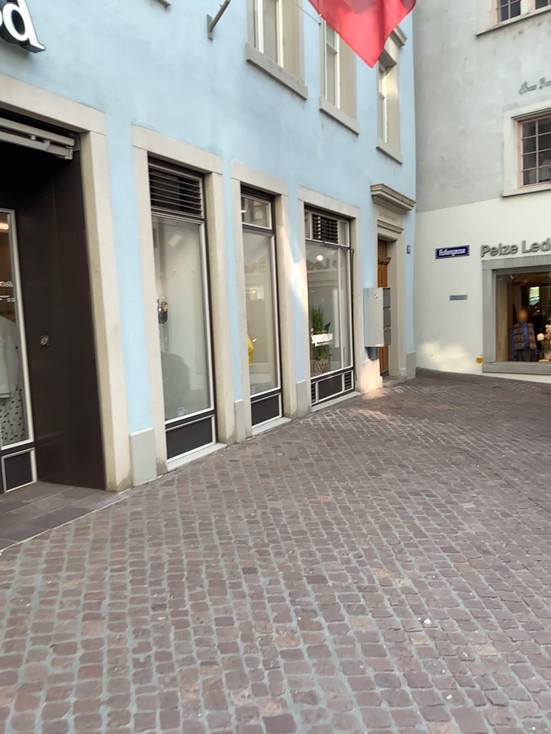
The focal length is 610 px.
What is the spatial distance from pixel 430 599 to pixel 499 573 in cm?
57

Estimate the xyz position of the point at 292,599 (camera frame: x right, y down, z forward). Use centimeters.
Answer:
(8, 112, 291)

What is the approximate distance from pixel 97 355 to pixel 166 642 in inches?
96.9

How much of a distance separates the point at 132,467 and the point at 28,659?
2.39 metres

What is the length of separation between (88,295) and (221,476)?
1.75 m

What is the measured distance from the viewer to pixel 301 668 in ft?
7.80

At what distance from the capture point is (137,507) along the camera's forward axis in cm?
418

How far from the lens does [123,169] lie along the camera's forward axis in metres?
4.66

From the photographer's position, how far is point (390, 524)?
3.95 meters

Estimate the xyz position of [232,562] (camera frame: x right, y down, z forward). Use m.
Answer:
(-0.24, 1.07, 3.31)

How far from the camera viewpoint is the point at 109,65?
4.46 metres

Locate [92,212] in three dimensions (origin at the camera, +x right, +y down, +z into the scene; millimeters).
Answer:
(-1329, -1099, 4395)

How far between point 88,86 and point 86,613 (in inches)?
137

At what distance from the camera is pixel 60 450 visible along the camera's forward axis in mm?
4727

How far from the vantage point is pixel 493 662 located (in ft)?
8.13

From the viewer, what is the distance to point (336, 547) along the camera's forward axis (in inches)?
140

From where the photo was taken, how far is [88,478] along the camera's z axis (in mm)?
4617

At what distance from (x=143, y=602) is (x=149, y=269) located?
2.82m
